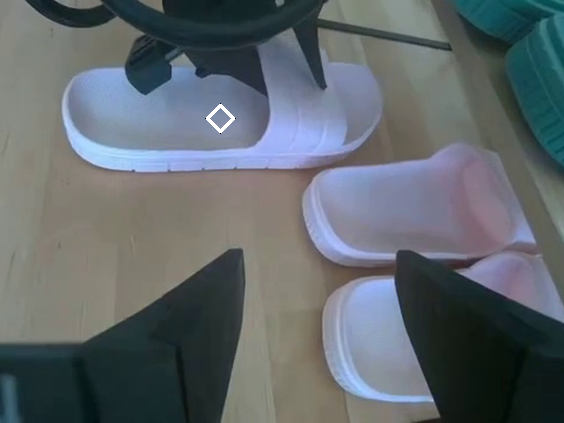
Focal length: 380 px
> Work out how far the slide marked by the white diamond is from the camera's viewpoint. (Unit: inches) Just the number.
12
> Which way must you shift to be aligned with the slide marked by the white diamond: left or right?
left
